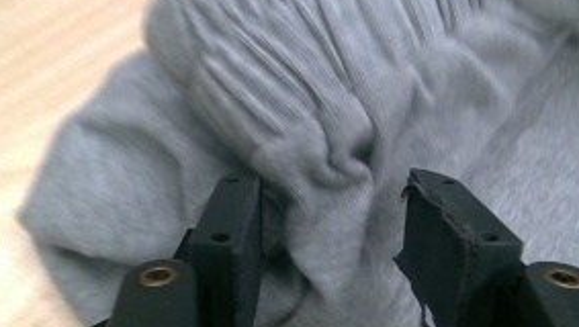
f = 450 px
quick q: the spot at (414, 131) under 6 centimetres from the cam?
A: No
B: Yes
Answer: A
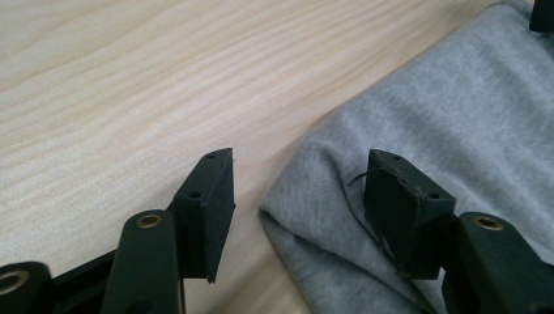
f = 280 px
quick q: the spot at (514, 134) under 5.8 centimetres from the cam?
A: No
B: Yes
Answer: A
